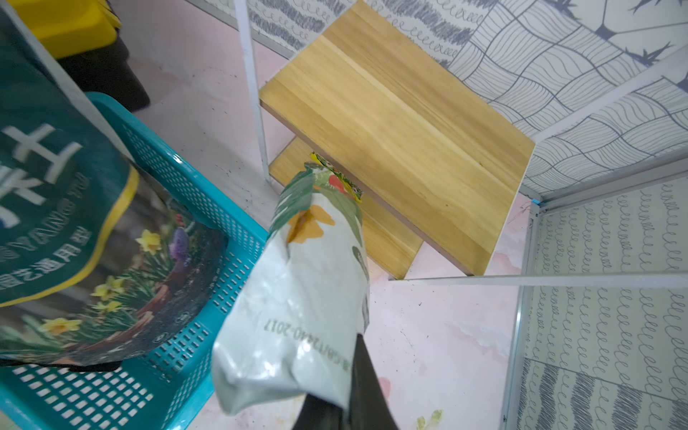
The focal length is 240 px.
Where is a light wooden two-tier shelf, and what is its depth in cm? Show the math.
Location: (403, 123)
Opposite edges: (288, 63), (497, 237)
Span in pixels = √((497 − 288)² + (237 − 63)²) = 272 px
True span ≈ 29.4 cm
Depth = focal length × true span ÷ span in pixels = 240 × 29.4 ÷ 272 = 25.9 cm
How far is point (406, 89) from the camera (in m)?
0.29
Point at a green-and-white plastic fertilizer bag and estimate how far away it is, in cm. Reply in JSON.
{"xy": [297, 297], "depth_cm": 7.2}
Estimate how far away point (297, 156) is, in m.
0.43
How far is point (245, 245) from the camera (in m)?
0.37
